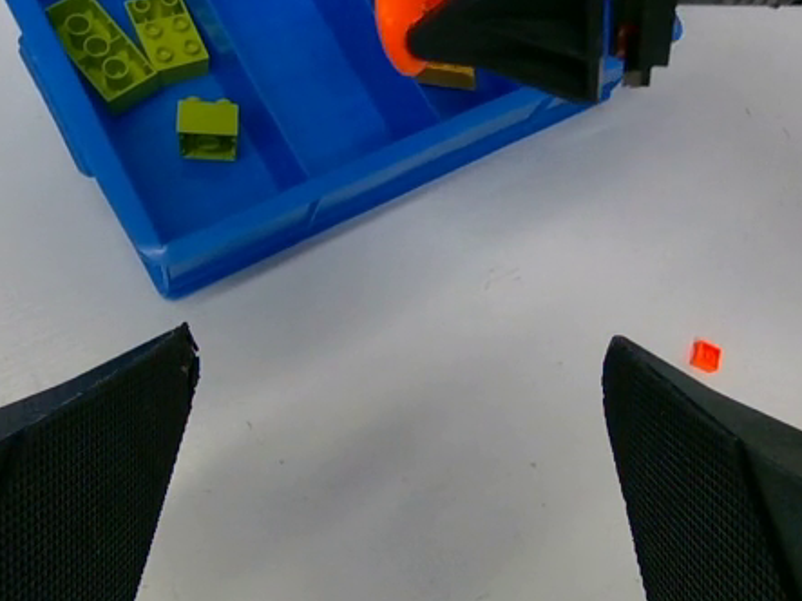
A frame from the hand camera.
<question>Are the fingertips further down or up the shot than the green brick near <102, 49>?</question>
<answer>down</answer>
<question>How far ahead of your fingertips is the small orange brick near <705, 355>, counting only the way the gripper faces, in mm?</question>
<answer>~169 millimetres</answer>
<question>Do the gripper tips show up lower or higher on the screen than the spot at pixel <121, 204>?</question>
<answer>lower</answer>
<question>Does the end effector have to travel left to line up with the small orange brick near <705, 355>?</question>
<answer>no</answer>
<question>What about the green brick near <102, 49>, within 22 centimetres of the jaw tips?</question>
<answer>no</answer>
